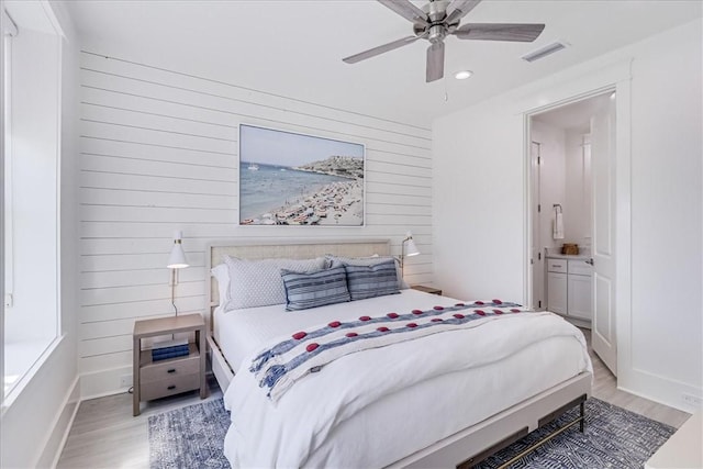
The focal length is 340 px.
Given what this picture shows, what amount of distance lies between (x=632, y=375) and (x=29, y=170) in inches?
175

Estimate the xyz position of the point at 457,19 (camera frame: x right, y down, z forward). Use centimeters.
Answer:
(57, -116, 184)

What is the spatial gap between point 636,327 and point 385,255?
7.64ft

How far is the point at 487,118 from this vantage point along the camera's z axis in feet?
12.5

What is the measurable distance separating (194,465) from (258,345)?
0.74m

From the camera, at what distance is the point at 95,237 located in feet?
8.58

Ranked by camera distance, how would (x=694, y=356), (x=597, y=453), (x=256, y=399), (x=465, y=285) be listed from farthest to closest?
1. (x=465, y=285)
2. (x=694, y=356)
3. (x=597, y=453)
4. (x=256, y=399)

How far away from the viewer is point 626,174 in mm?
2721

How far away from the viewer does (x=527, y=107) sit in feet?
11.1

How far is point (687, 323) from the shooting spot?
2418 mm

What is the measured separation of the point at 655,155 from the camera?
2.55 m

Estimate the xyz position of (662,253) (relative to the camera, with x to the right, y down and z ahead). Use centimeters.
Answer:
(231, 14, 252)

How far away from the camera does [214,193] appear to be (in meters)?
3.08

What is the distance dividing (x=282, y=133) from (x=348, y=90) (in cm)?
80

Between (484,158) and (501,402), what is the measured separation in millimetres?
2800

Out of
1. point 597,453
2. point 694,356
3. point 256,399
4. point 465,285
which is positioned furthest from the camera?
point 465,285

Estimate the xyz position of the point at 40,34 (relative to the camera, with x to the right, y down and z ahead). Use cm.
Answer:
(-188, -121, 206)

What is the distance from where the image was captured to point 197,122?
3.00 meters

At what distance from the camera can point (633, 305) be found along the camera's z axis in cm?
270

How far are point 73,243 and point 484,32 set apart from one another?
3.02m

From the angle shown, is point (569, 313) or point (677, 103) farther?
point (569, 313)

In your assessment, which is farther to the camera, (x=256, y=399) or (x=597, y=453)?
(x=597, y=453)

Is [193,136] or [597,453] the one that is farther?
[193,136]
